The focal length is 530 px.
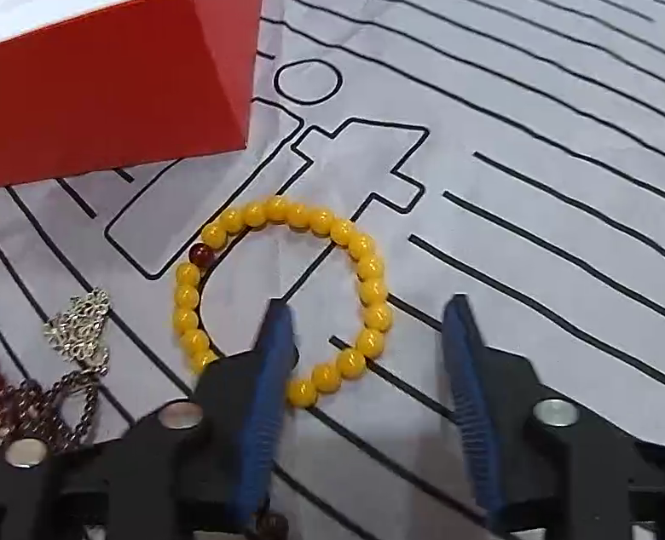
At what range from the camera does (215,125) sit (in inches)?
6.51

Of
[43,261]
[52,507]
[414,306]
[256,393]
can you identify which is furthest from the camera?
[43,261]

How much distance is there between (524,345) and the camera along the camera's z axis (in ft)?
0.437

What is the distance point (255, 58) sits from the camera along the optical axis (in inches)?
7.81

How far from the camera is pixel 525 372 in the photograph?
0.092m

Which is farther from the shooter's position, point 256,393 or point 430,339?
point 430,339

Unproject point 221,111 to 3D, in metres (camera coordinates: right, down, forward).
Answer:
(-0.036, -0.049, 0.159)

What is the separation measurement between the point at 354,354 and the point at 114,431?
0.240 feet

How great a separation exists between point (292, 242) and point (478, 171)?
62 mm

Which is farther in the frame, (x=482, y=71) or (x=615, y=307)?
(x=482, y=71)

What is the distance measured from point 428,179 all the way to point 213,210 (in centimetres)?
6.9

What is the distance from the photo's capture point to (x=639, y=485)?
6.5 cm

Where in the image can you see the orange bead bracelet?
[282, 295]

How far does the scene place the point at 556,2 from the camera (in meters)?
0.193

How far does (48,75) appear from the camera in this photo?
0.451 feet

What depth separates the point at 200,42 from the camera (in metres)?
0.135

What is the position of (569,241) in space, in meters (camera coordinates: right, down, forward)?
(0.069, -0.007, 0.144)

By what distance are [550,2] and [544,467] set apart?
19.9 cm
